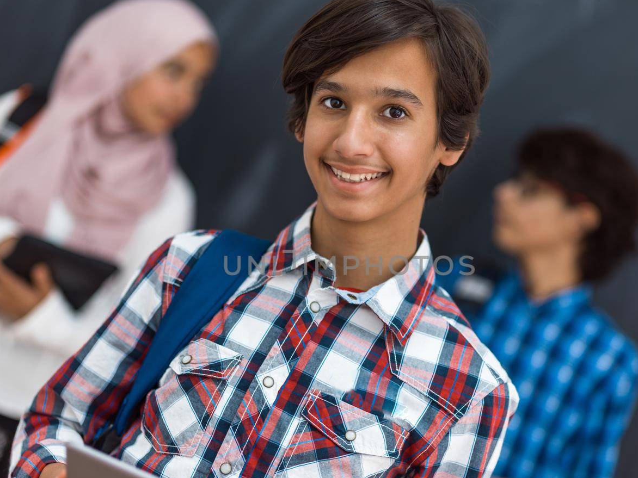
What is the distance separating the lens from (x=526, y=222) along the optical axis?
2.22 meters

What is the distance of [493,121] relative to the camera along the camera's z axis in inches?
98.3

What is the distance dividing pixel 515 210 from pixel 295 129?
4.00 ft

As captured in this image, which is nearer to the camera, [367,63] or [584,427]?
[367,63]

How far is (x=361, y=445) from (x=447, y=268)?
1.31 metres

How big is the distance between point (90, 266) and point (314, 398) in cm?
123

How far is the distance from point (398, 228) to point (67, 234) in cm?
131

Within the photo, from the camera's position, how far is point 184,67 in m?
2.20

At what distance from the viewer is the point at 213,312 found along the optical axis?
43.5 inches

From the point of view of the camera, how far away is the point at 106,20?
2.19 m

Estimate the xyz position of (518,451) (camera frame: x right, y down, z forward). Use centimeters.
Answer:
(59, 63, 215)

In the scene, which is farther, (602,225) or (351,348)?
(602,225)

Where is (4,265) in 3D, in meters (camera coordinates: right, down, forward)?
(-0.86, 0.07, 2.06)

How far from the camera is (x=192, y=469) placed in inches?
40.8

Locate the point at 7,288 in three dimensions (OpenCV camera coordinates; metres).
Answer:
(-0.86, 0.14, 2.07)

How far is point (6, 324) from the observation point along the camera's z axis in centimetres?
210

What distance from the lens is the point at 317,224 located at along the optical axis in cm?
116

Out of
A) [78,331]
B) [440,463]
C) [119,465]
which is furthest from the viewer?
[78,331]

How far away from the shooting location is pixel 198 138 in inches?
92.0

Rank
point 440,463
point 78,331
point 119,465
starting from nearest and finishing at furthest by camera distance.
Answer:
point 119,465 → point 440,463 → point 78,331

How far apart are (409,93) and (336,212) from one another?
0.64ft

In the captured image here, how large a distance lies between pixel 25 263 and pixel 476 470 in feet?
4.84

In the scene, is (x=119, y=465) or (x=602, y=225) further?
(x=602, y=225)
